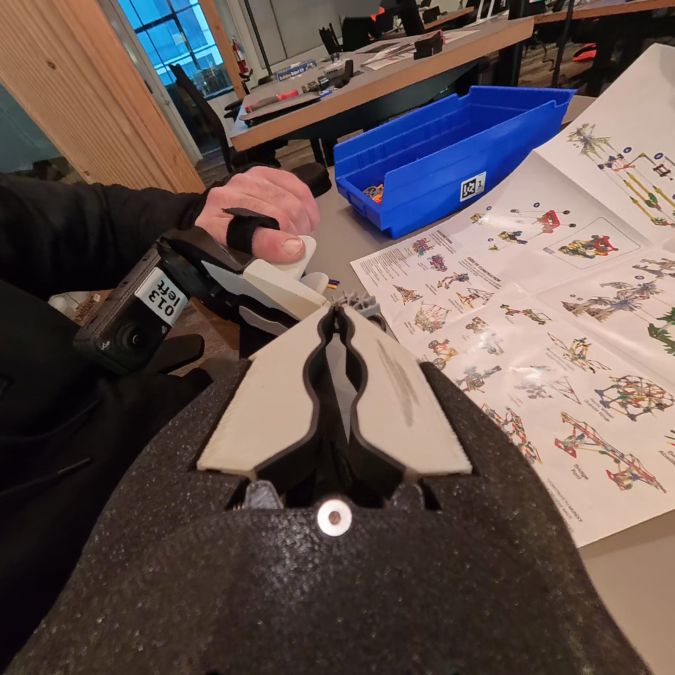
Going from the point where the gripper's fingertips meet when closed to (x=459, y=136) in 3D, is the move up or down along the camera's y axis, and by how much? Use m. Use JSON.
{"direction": "up", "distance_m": 0.379}

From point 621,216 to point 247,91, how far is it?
2.621 meters

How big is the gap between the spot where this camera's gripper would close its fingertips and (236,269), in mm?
65

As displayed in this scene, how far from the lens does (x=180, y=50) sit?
170.61 inches

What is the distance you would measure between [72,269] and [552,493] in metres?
0.518

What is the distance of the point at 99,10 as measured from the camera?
51.3 centimetres

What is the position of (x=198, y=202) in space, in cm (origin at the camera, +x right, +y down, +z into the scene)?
(-16.8, -16.3, 34.2)

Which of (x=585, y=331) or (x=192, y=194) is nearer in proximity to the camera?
(x=585, y=331)

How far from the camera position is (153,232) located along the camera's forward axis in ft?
1.121

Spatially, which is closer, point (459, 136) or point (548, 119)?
point (548, 119)

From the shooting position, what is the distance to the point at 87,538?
20.1 centimetres

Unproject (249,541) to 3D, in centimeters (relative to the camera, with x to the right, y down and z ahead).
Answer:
(-1.5, 3.5, 4.8)

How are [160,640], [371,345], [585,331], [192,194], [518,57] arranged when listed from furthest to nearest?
[518,57]
[192,194]
[585,331]
[371,345]
[160,640]

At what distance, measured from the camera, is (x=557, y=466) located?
0.193 m

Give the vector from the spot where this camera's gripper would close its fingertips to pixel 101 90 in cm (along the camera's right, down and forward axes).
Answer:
(-42.7, -43.1, 35.8)

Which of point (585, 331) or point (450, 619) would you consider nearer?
point (450, 619)

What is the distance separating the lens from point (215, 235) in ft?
0.647

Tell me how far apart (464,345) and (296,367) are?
231 mm

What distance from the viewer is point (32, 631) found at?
0.565 ft

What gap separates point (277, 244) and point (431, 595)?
0.172 m

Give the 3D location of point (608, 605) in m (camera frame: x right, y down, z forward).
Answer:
(0.146, 0.145, 0.153)

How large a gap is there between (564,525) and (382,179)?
614 mm

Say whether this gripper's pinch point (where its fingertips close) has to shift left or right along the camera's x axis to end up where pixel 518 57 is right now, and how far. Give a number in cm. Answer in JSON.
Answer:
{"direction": "right", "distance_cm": 55.8}

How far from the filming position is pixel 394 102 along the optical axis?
28.10 inches

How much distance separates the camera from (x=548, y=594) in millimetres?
43

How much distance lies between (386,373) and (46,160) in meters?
3.929

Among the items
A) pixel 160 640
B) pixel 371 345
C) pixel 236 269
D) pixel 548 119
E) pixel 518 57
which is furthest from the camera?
pixel 518 57
